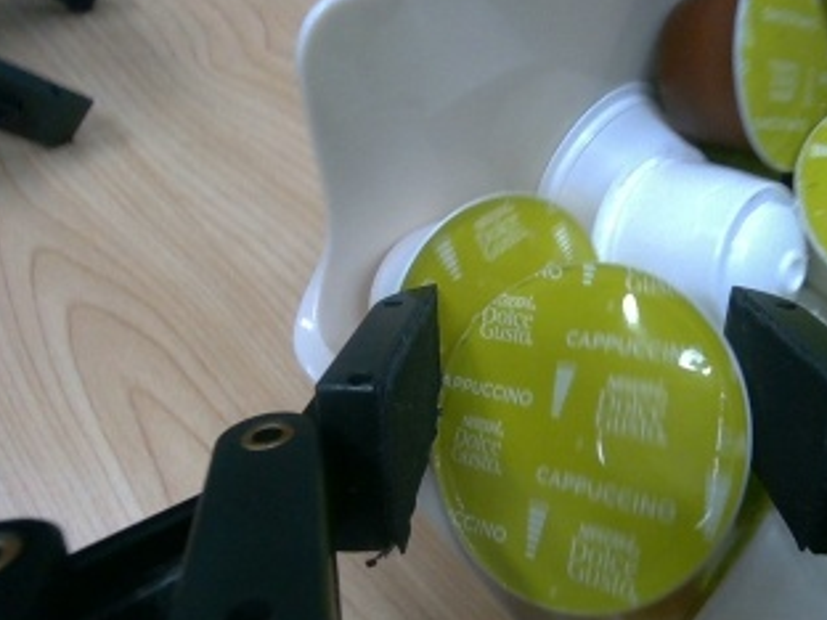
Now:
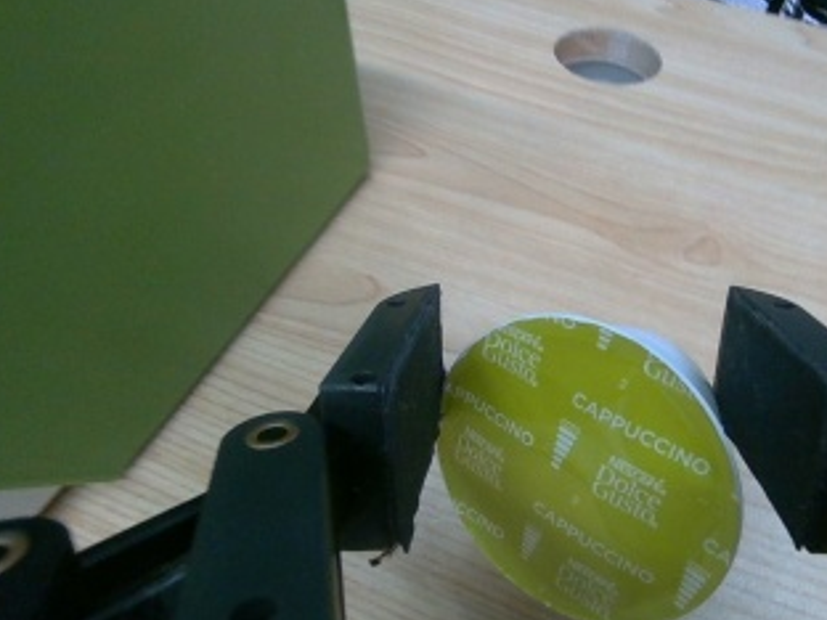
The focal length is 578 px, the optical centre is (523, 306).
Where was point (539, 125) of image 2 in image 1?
out of view
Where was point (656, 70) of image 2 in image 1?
out of view
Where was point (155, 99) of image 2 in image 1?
out of view
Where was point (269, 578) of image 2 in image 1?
on the gripper
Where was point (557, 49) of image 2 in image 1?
out of view
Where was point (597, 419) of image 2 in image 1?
moved
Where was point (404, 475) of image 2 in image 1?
on the gripper
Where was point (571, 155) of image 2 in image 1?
out of view
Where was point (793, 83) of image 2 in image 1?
out of view
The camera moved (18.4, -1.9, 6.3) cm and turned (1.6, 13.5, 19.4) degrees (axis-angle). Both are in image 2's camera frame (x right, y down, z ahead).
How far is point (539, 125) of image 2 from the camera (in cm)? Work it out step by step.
Same point in image 1: out of view, so can't triangulate
Estimated depth ≈ 22.9 cm
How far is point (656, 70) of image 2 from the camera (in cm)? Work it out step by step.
Same point in image 1: out of view, so can't triangulate
Estimated depth ≈ 27.2 cm
